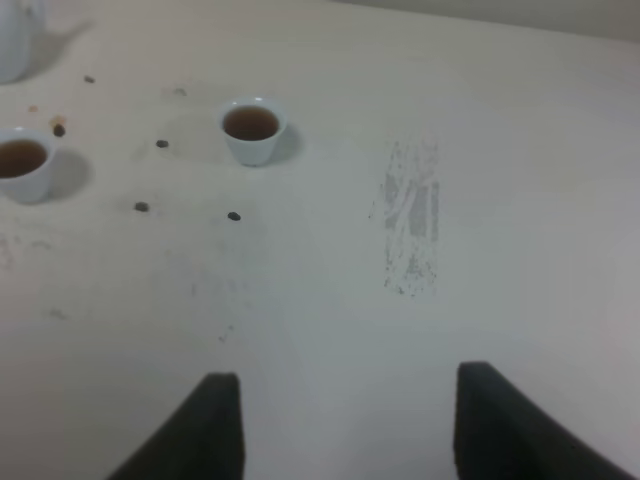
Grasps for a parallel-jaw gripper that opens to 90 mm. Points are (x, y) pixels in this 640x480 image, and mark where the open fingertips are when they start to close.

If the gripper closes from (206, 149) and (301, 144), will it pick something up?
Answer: Yes

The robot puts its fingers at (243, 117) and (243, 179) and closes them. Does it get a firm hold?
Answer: Yes

